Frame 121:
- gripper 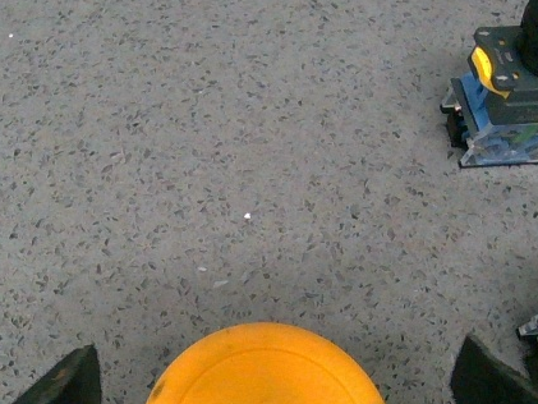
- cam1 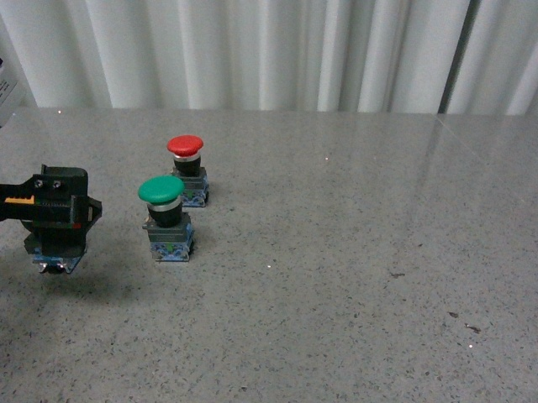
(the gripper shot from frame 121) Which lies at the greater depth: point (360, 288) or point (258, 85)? Point (258, 85)
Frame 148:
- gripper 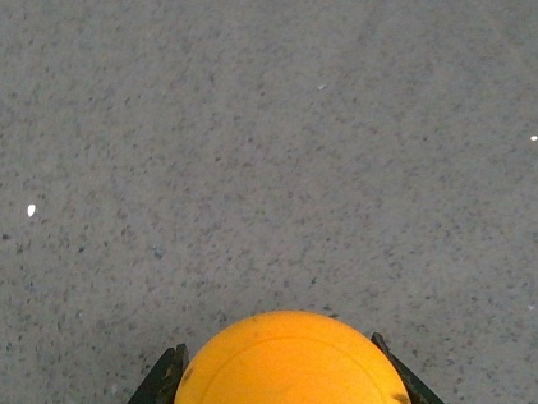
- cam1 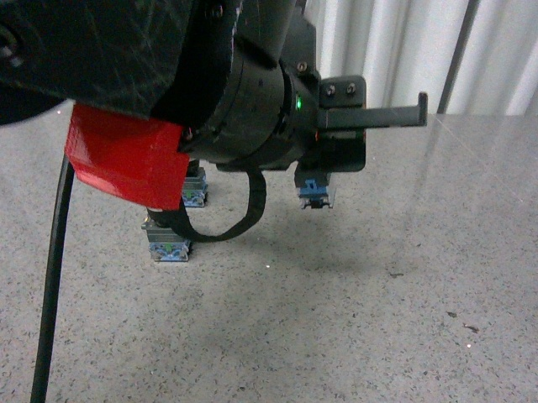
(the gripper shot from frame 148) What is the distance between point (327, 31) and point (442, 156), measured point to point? 113 millimetres
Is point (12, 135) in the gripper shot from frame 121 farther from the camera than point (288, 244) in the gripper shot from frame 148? Nope
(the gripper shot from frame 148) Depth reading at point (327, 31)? 343 millimetres
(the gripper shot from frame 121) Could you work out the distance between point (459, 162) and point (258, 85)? 80 millimetres
